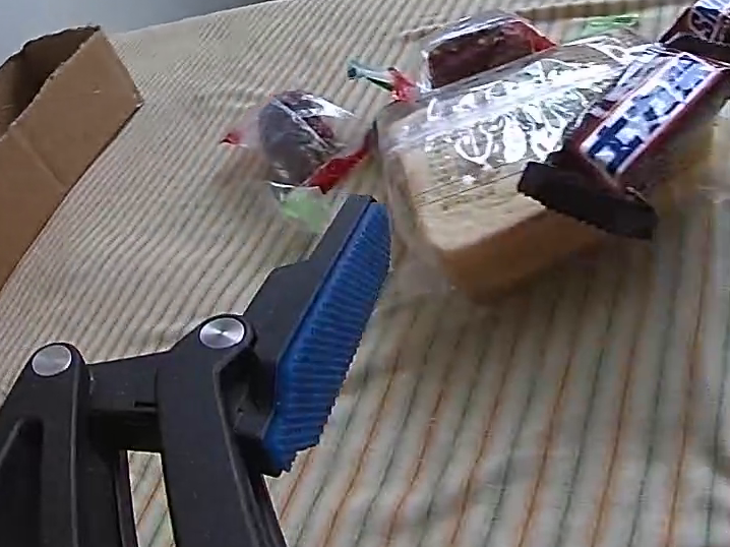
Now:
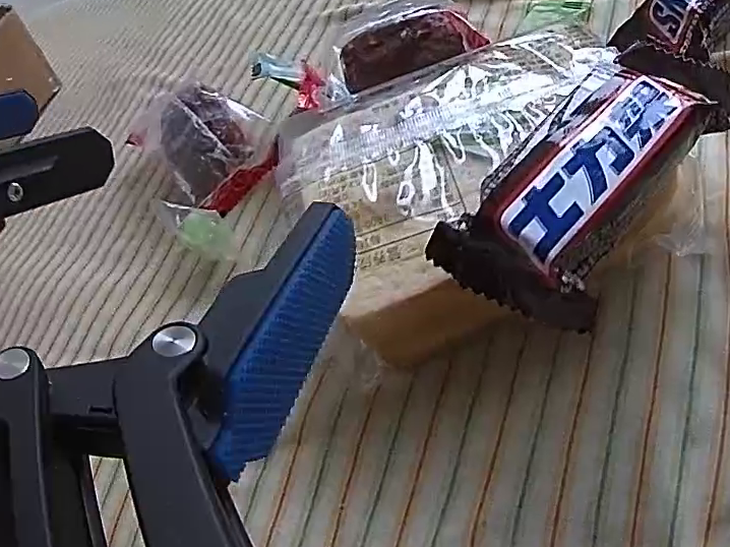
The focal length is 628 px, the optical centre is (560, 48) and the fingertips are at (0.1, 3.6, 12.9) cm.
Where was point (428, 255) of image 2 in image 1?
[519, 191]
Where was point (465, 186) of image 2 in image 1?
[542, 144]
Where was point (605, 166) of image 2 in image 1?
[658, 112]
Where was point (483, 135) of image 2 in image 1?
[556, 108]
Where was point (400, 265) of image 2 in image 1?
[487, 210]
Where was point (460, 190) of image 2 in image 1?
[537, 148]
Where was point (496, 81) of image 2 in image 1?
[564, 70]
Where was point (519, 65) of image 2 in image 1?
[582, 59]
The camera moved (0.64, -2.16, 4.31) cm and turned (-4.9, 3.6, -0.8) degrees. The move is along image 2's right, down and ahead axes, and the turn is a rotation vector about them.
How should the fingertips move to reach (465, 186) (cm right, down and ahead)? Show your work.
Same point in image 1: (542, 144)
Lens distortion: small
Without the rotation = (542, 144) rotated by (4.9, -3.6, 0.8) degrees = (502, 89)
Parallax in y = 89 - 186 = -97 px
Pixels from centre = 89 - 48 = 41 px
Depth = (focal length * move down - pixels from centre * move ahead) / parallax = (628 * (-2.16) - 41 * 4.31) / (-97) = (-1356.48 - 176.71) / (-97) = -1533.19 / (-97) = 15.8 cm
Right of the camera = (x - centre x) * depth / focal length = (465 - 560) * 15.8 / 628 = -2.4 cm
Down from the camera = (y - centre y) * depth / focal length = (186 - 48) * 15.8 / 628 = 3.5 cm
Offset = (right, down, depth) - fingertips = (-2.4, 3.5, 15.8) - (0.1, 3.6, 12.9) = (-2.5, -0.1, 2.9) cm
Between the fingers? no
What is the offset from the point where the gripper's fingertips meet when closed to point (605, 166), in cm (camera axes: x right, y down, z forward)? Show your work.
Same point in image 1: (658, 112)
Lens distortion: small
Without the rotation = (658, 112) rotated by (4.9, -3.6, 0.8) degrees = (617, 59)
Parallax in y = 59 - 166 = -107 px
Pixels from centre = 59 - 48 = 11 px
Depth = (focal length * move down - pixels from centre * move ahead) / parallax = (628 * (-2.16) - 11 * 4.31) / (-107) = (-1356.48 - 47.41) / (-107) = -1403.89 / (-107) = 13.1 cm
Right of the camera = (x - centre x) * depth / focal length = (605 - 560) * 13.1 / 628 = 0.9 cm
Down from the camera = (y - centre y) * depth / focal length = (166 - 48) * 13.1 / 628 = 2.5 cm
Offset = (right, down, depth) - fingertips = (0.9, 2.5, 13.1) - (0.1, 3.6, 12.9) = (0.8, -1.1, 0.2) cm
Between the fingers? maybe
